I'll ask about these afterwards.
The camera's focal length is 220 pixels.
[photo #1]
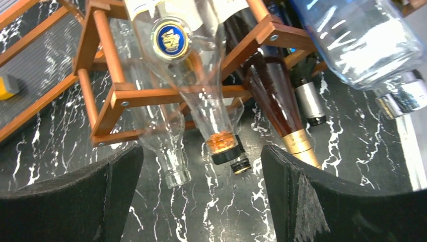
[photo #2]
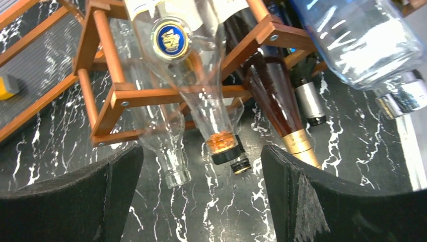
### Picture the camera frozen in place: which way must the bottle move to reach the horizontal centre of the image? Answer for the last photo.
left

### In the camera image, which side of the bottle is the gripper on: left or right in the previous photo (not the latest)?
left

